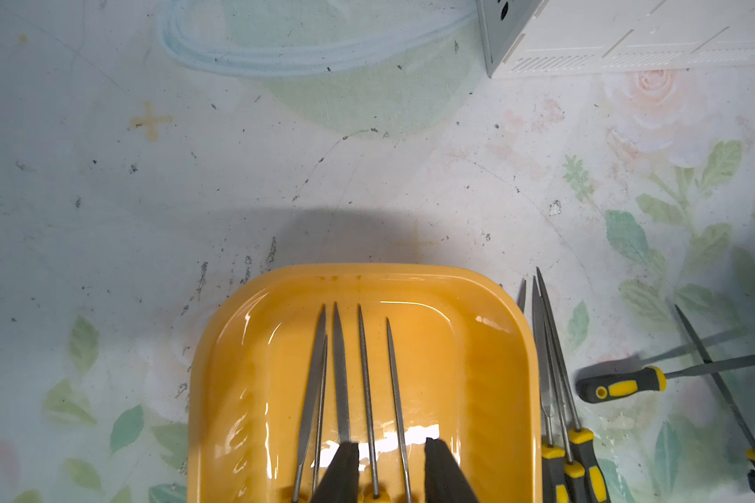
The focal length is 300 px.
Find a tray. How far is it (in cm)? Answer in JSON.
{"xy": [465, 350], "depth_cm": 21.3}
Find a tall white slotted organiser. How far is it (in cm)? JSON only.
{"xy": [552, 28], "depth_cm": 19.0}
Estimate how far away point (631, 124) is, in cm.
24.9
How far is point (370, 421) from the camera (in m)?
0.20
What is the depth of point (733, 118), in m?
0.27
